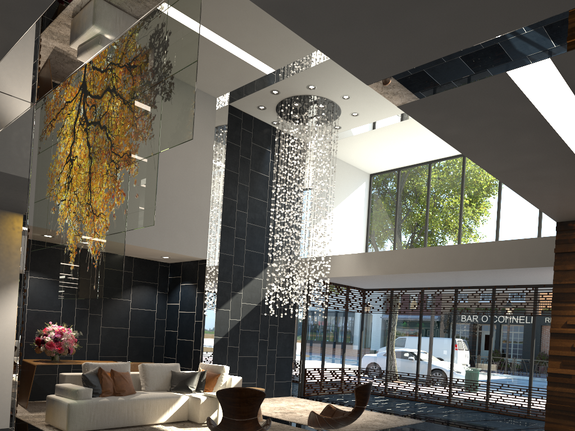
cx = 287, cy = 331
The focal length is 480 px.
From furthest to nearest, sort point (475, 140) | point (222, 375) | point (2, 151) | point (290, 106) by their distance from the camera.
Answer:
point (290, 106) → point (222, 375) → point (475, 140) → point (2, 151)

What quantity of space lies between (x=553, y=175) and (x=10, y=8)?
3665 millimetres

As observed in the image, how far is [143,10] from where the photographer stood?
82.4 inches

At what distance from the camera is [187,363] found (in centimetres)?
964

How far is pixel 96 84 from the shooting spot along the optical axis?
4.62 m

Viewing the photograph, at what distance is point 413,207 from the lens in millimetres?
12241

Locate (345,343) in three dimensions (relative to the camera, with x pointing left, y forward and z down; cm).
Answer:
(-151, 1259, 30)

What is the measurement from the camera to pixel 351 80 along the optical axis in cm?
845

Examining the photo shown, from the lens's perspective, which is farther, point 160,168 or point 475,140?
point 160,168

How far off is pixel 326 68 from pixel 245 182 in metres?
2.77

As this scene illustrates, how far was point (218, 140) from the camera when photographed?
947cm

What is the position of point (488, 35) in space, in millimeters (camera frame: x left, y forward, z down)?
(-877, 2115, -1297)

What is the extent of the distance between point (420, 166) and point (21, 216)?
10.9 meters

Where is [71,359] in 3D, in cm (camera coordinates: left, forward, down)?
(396, 886, 51)

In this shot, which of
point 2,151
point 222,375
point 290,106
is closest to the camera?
point 2,151

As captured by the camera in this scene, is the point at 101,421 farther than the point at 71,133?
Yes

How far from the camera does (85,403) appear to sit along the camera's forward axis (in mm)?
6227

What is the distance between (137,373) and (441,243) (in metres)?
7.81

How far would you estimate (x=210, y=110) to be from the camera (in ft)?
30.5

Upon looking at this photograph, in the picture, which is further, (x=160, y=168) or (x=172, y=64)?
(x=160, y=168)

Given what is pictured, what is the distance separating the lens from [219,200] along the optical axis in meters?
9.54

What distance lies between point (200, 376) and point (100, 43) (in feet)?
19.2

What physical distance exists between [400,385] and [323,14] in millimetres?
10803
